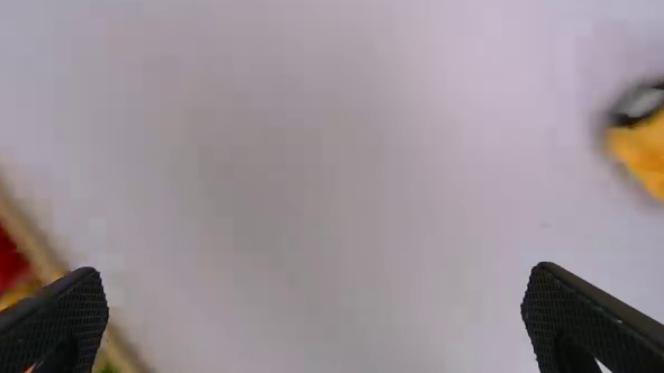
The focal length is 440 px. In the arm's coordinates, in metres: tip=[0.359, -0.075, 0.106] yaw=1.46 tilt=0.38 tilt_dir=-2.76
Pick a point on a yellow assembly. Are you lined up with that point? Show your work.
Yellow assembly: at (639, 139)
Spot straight below the gripper: (364, 167)
Gap right in the image ≈ 0.118 m
Gap up in the image ≈ 0.019 m
Image right, in the arm's axes = (cos(yaw), sin(yaw)) = (cos(1.46), sin(1.46)) = (0.111, 0.994)
Image up, in the arm's axes = (-sin(yaw), cos(yaw)) = (-0.994, 0.111)
Move = gap right × image right + gap up × image up = 0.118 × (0.111, 0.994) + 0.019 × (-0.994, 0.111) = (-0.006, 0.119) m
Goal = tip + move = (0.359, -0.075) + (-0.006, 0.119) = (0.353, 0.044) m
Length of the move = √((-0.006)² + 0.119²) = 0.119 m
Lined up (within 0.02 m)? 0.119 ≥ 0.02, so no
